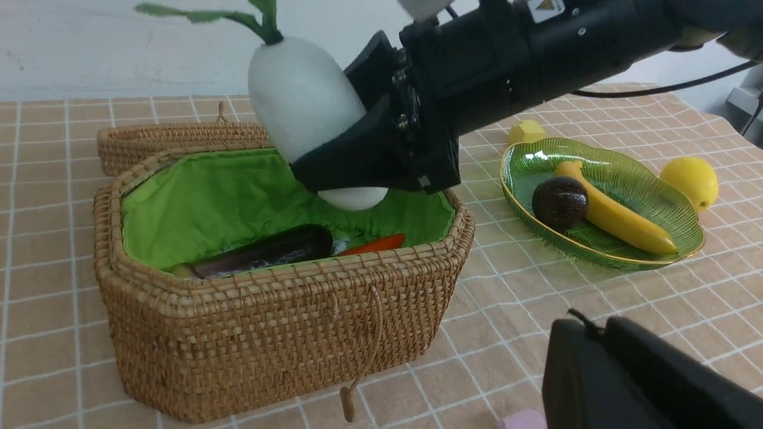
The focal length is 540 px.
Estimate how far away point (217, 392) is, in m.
0.362
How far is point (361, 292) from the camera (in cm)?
35.8
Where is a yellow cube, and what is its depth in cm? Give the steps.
Pixel: (527, 131)
Opposite edges: (508, 133), (542, 129)
Apparent size = √((542 - 508)² + (133 - 129)²) = 34 px
Real size ≈ 4.8 cm
Depth = focal length × real size / apparent size = 540 × 4.8 / 34 = 76.2 cm
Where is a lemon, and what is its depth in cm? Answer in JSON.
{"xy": [689, 178], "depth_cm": 70.5}
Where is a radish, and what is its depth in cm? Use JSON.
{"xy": [298, 101], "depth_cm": 32.1}
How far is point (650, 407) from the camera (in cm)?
8.8
